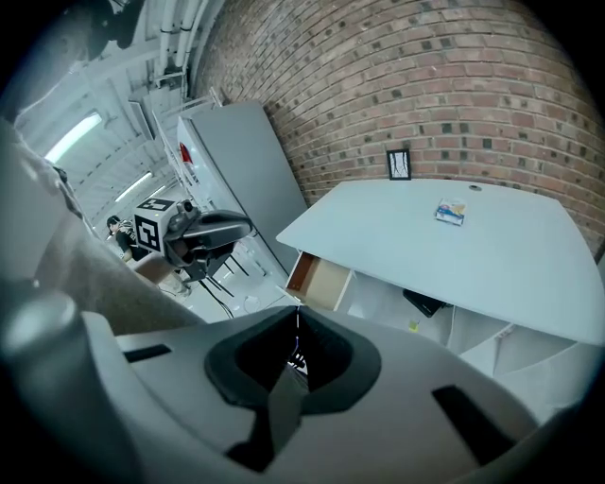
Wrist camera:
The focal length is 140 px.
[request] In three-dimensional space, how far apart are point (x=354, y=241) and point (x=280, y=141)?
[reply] 40.3 in
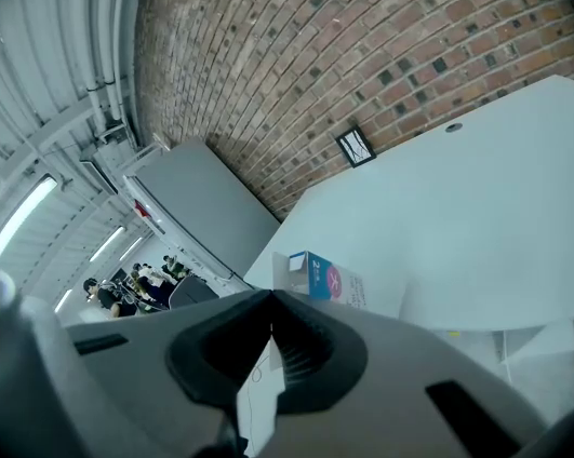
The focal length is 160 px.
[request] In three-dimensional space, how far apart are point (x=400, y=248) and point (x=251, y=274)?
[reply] 20.3 in
